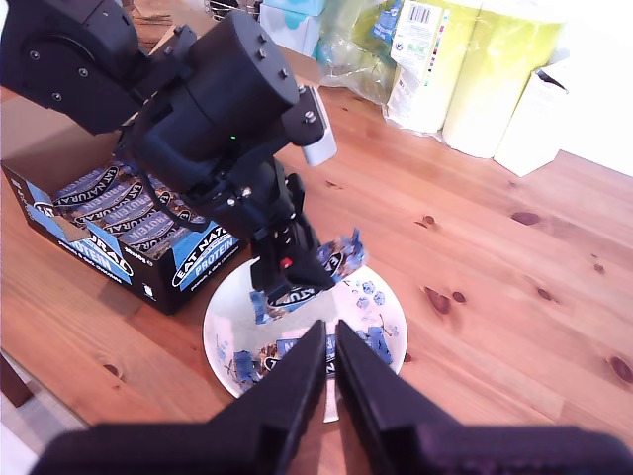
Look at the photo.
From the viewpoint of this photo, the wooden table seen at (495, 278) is 541 millimeters away.
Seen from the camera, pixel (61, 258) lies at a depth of 497 millimeters.
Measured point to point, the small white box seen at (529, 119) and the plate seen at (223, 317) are 512 millimeters apart.
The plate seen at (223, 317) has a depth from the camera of 436 millimeters.
